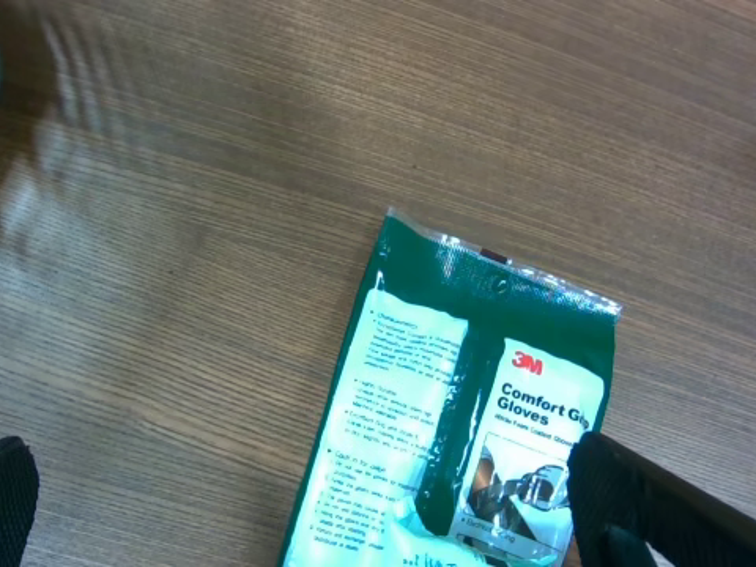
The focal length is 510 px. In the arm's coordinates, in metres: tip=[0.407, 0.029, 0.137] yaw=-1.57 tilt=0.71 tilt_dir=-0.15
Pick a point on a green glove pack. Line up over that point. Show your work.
Green glove pack: at (471, 385)
Where the gripper would land: (261, 432)
Offset right in the image ≈ 0.097 m
Offset up in the image ≈ 0.023 m
Image right, in the arm's axes = (cos(yaw), sin(yaw)) = (cos(-1.57), sin(-1.57)) = (0.001, -1.000)
Image up, in the arm's axes = (-sin(yaw), cos(yaw)) = (1.000, 0.001)
Move = offset right × image right + offset up × image up = 0.097 × (0.001, -1.000) + 0.023 × (1.000, 0.001) = (0.023, -0.097) m
New position = tip + move = (0.407, 0.029) + (0.023, -0.097) = (0.430, -0.068) m
Distance to move = √(0.023² + (-0.097)²) = 0.100 m
Lined up to begin with (within 0.02 m)? 0.100 ≥ 0.02, so no
